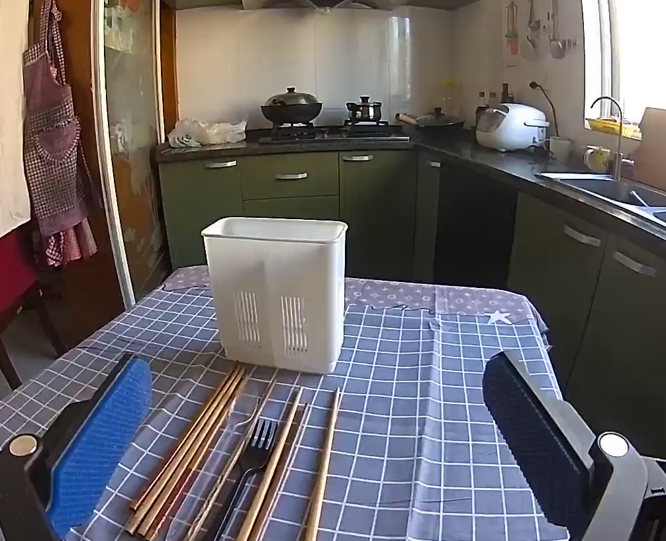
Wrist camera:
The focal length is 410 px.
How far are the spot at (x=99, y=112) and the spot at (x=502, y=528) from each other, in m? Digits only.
1.475
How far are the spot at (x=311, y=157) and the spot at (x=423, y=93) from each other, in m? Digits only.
1.008
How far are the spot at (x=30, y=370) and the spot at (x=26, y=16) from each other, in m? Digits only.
1.484
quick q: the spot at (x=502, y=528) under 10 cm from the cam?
No.
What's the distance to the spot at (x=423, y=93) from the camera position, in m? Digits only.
2.366
